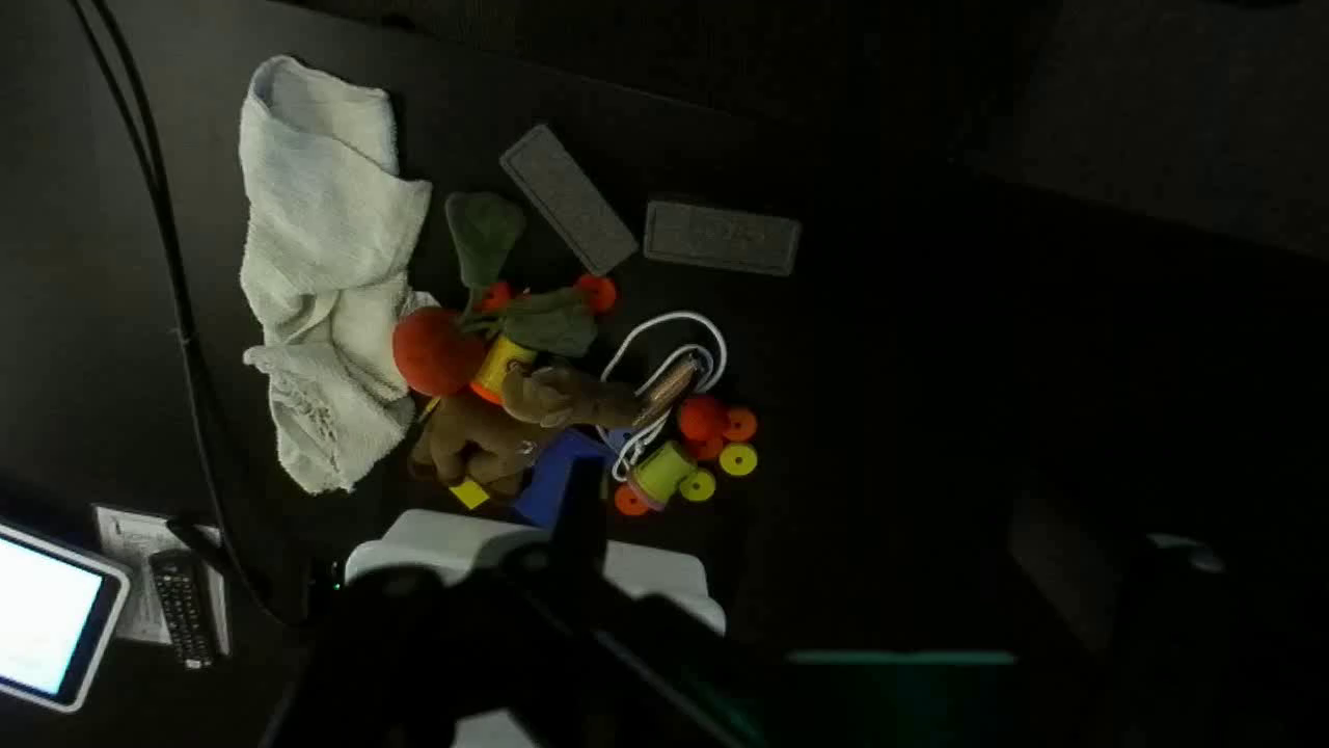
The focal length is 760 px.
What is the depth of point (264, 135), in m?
0.599
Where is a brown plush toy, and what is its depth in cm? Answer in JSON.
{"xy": [555, 398], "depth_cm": 63.0}
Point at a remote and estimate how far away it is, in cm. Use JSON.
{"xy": [178, 580], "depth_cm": 84.2}
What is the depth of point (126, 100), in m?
0.623
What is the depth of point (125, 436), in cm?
78.1
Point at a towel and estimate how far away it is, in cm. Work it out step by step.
Position in the image: (334, 209)
Edge pixels: (240, 275), (405, 273)
Apparent size = √((405 - 240)² + (275 - 273)²) = 165 px
Real size ≈ 14.0 cm
Distance = focal length · real size / apparent size = 760 · 14.0 / 165 = 64.5 cm
